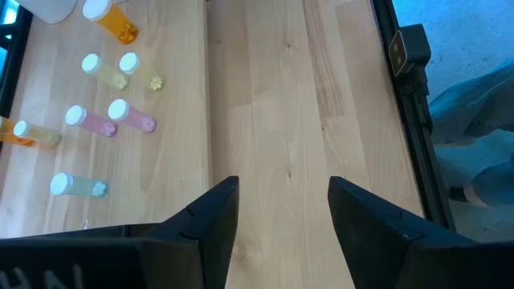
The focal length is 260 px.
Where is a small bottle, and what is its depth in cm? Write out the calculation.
Pixel: (122, 112)
Edge pixels: (110, 106), (155, 128)
Apparent size = sqrt((155 - 110)**2 + (128 - 106)**2) = 50 px
Real size ~ 6.4 cm
Depth = focal length * real size / apparent size = 260 * 6.4 / 50 = 33.3 cm
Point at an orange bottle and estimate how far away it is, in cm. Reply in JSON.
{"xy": [102, 12], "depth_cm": 36.8}
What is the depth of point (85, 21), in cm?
55.4
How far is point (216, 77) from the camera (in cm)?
41.7
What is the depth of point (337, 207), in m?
0.095
